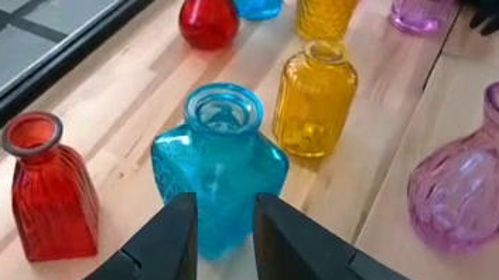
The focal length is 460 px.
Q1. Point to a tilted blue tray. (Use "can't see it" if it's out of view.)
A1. can't see it

